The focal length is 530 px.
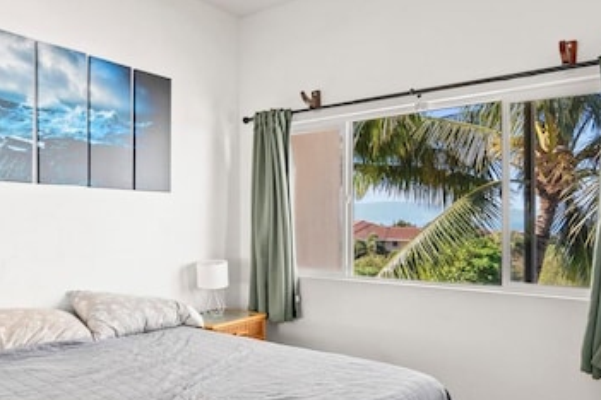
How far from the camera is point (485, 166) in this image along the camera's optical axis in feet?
10.5

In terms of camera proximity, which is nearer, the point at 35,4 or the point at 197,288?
the point at 35,4

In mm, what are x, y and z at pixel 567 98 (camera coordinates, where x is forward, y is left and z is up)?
(2979, -1421, 537)

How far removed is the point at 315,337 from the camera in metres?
3.75

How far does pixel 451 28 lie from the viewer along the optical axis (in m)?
3.28

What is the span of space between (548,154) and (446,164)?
0.58 meters

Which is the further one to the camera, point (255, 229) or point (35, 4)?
point (255, 229)

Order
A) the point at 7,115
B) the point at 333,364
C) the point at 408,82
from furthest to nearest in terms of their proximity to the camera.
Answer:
the point at 408,82 → the point at 7,115 → the point at 333,364

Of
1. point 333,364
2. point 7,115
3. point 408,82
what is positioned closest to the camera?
point 333,364

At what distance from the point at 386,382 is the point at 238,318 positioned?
1.75 meters

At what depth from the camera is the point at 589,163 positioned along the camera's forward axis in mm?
2897

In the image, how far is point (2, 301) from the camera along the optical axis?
106 inches

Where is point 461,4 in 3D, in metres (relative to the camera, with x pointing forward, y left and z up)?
(3.25, -0.93, 1.14)

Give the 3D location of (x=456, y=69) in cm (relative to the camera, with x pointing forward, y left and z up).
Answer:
(324, -91, 76)

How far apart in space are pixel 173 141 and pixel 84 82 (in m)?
0.74

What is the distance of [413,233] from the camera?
11.4ft

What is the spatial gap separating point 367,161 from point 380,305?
3.19ft

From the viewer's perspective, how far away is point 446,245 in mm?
3322

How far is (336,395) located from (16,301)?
6.18ft

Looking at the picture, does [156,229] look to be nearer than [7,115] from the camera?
No

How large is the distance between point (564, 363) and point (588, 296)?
368mm

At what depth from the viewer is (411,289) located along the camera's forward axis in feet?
11.0

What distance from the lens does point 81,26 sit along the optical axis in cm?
319
